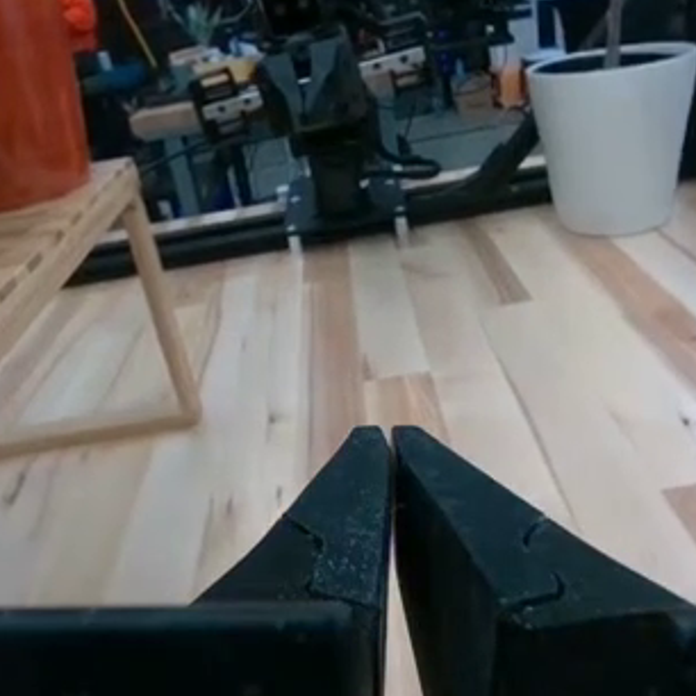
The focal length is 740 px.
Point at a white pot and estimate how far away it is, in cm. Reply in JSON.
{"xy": [612, 112], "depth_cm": 62.1}
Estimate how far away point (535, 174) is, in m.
0.817
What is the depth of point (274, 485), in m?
0.423
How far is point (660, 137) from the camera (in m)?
0.638
